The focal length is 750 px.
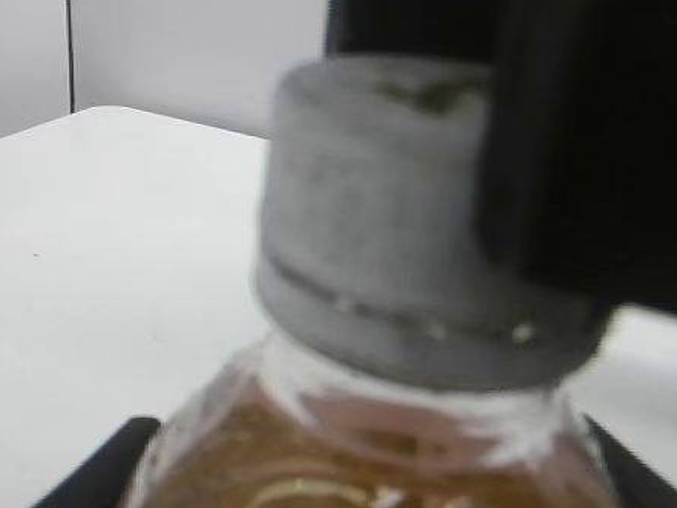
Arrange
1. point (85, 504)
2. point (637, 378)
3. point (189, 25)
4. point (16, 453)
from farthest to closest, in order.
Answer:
point (189, 25) → point (637, 378) → point (16, 453) → point (85, 504)

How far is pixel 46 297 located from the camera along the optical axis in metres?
0.352

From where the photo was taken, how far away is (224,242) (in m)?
0.424

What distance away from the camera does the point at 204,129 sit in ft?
1.931

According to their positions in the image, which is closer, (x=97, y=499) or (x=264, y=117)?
(x=97, y=499)

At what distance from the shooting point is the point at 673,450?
31.5cm

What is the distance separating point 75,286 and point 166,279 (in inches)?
1.69

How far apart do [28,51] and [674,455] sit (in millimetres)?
540

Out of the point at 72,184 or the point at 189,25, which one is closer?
the point at 72,184

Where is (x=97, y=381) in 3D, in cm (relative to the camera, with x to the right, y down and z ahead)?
(-9.7, 5.1, 30.4)

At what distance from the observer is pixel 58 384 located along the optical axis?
0.299 meters

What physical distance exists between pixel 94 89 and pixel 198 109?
97mm

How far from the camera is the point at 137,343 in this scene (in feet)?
1.083

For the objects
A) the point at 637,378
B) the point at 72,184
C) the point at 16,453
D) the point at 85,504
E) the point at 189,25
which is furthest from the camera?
the point at 189,25

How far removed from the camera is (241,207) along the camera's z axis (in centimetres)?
46.7

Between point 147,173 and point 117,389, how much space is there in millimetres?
226

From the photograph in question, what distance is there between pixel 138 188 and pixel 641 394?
1.018 ft

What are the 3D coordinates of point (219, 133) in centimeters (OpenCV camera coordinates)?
(-9.2, -9.4, 58.6)

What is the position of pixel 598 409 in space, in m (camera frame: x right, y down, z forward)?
(0.115, 0.069, 0.334)

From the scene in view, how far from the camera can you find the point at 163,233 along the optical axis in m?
0.423

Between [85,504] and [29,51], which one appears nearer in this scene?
[85,504]

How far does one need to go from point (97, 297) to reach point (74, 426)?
90mm

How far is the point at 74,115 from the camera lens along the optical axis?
1.890ft
